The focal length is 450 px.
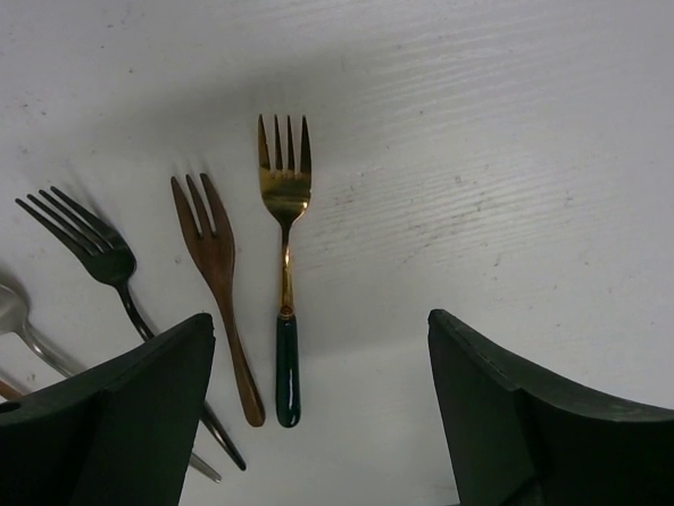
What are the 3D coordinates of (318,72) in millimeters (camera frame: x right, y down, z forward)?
(-8, -76, 189)

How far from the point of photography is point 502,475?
8.2 centimetres

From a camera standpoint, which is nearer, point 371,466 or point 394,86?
point 394,86

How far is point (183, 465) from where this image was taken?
4.66 inches

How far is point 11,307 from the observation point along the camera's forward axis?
0.744 ft

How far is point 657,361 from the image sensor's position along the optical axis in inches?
10.58

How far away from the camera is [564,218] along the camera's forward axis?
0.223 meters

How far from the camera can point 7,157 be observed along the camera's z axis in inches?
7.96

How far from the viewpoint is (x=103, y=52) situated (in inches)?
7.22

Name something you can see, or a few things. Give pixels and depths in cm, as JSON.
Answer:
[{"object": "gold fork", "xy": [285, 260], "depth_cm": 22.7}, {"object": "copper fork", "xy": [223, 295], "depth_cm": 23.4}]

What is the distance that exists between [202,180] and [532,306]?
7.30 inches

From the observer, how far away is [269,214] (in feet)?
0.715

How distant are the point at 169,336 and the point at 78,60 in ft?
0.447

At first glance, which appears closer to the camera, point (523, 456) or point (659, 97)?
point (523, 456)

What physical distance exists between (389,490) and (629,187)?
251 millimetres

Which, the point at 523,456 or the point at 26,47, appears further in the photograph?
the point at 26,47

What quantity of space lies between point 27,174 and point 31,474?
18.9 centimetres

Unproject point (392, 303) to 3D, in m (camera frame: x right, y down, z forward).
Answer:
(0.030, 0.027, 0.244)
